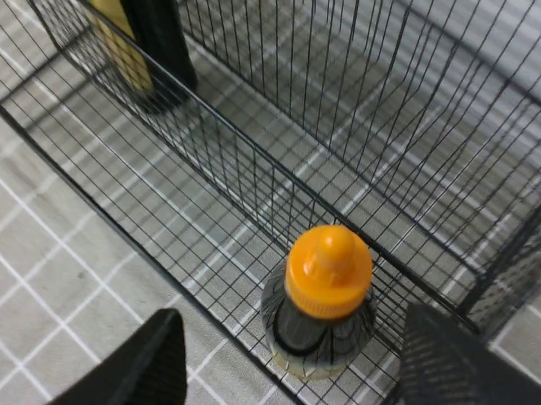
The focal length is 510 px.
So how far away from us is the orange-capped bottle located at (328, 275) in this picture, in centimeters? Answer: approx. 18 centimeters
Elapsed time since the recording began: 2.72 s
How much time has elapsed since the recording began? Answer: The elapsed time is 2.72 s.
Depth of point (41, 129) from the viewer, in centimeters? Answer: approx. 44 centimeters
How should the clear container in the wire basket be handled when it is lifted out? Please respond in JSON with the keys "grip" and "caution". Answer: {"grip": "Hold it upright with a firm but gentle grip around its sides.", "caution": "Lift it straight up so that it does not catch on the wire, and avoid squeezing it hard."}
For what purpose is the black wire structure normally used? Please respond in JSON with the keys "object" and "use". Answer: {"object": "black wire rack", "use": "storing and organising items"}
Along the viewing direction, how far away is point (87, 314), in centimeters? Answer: approx. 37 centimeters
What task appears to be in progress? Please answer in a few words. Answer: Picking or placing a bottle.
